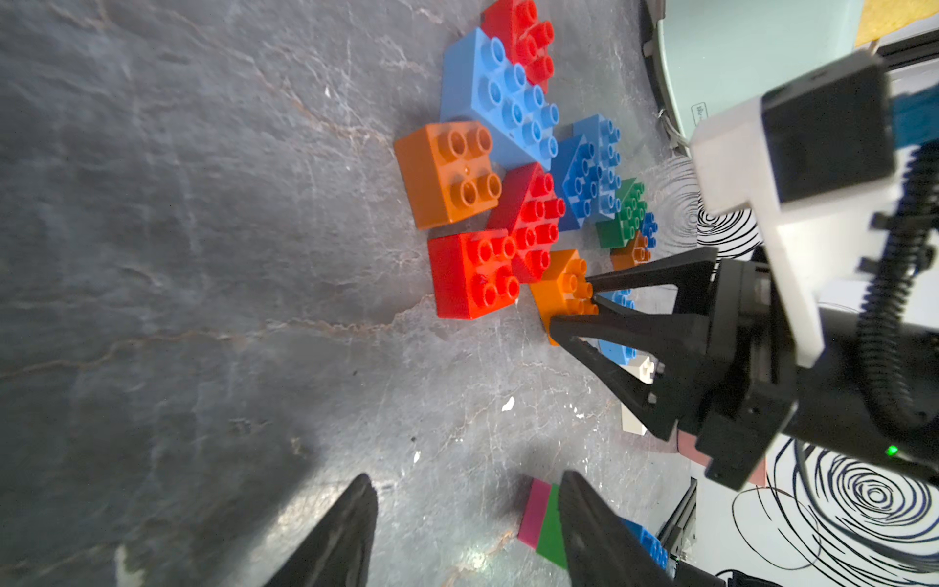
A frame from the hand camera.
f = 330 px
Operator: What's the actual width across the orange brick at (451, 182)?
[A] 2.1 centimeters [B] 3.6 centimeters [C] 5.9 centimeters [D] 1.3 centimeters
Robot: [B]
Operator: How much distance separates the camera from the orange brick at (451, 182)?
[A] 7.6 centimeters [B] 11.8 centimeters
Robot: [B]
